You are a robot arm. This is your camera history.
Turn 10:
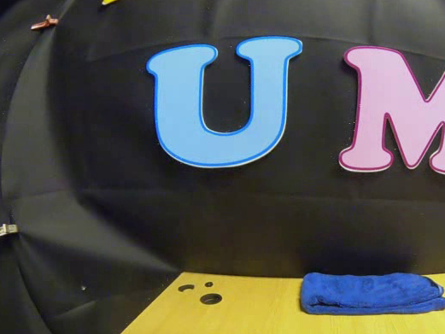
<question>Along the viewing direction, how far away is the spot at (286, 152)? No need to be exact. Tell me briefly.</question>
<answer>Roughly 58 cm.</answer>
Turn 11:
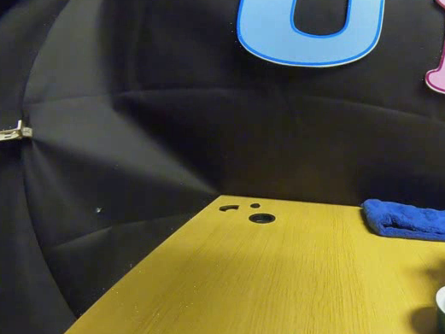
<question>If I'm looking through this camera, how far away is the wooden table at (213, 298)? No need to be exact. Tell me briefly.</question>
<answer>The wooden table at (213, 298) sits about 31 cm away.</answer>
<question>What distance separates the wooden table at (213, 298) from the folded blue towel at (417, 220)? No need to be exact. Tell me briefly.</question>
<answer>Roughly 47 cm in a straight line.</answer>
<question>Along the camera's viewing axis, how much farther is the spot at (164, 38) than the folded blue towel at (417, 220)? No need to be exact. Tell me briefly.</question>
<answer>The spot at (164, 38) is 9 cm farther back.</answer>
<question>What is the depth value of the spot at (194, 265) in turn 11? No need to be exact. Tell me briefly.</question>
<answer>Depth: 40 cm.</answer>
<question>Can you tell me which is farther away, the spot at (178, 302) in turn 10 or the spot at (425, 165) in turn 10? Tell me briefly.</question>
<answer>That would be the spot at (178, 302) in turn 10.</answer>
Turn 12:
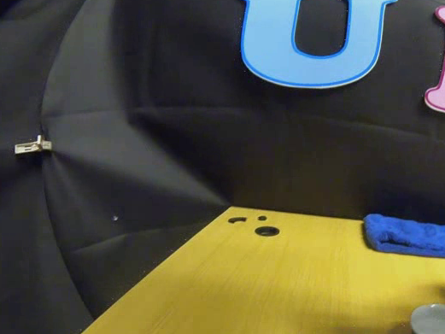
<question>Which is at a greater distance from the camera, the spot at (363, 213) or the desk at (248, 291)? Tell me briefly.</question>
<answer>My answer is the spot at (363, 213).</answer>
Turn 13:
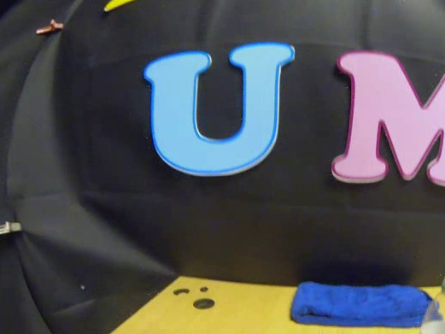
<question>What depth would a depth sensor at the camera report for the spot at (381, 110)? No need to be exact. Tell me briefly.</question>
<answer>It's about 48 cm away.</answer>
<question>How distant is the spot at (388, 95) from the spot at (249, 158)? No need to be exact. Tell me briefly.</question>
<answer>approx 32 cm</answer>
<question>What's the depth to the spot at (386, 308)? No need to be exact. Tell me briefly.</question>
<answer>Around 46 cm.</answer>
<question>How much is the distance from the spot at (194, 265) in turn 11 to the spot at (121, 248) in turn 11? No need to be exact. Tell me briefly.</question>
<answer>Best guess: 34 cm.</answer>
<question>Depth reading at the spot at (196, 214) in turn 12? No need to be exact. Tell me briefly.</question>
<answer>That's 77 cm.</answer>
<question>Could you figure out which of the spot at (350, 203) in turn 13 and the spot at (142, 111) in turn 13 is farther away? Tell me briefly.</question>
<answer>The spot at (142, 111) in turn 13 is deeper.</answer>
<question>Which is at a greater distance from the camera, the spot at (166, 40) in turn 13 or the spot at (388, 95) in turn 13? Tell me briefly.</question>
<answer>The spot at (166, 40) in turn 13, it's more distant.</answer>
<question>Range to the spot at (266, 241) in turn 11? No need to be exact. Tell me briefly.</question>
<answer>47 cm, roughly.</answer>
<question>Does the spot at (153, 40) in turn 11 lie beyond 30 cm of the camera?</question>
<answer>Yes.</answer>
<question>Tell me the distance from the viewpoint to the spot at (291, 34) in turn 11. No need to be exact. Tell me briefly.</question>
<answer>49 cm.</answer>
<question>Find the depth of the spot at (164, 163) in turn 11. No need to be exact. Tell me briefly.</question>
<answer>69 cm or so.</answer>
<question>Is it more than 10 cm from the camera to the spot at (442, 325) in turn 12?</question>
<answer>Yes.</answer>
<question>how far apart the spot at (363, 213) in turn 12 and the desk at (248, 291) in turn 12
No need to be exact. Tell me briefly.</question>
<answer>roughly 40 cm</answer>
